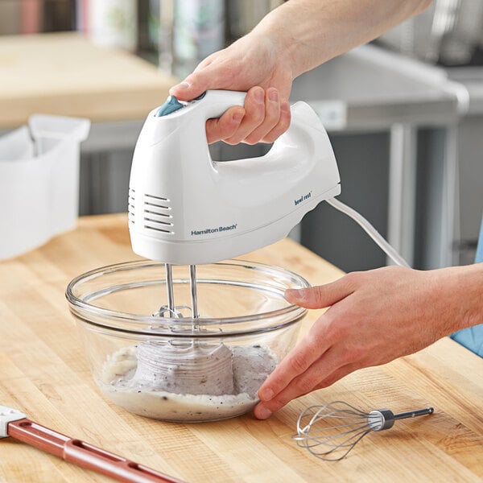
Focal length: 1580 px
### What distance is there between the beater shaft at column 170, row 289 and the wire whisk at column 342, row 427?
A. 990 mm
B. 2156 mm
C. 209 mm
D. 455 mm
C

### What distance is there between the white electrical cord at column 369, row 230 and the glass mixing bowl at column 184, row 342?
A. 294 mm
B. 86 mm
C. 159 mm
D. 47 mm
A

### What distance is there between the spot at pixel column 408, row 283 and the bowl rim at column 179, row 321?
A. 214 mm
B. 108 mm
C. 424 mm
A

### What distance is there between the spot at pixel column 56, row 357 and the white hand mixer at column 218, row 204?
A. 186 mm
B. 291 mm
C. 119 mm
B

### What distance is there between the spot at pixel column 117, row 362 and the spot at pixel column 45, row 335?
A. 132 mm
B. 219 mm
B

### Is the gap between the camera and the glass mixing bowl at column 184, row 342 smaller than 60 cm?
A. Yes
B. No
B

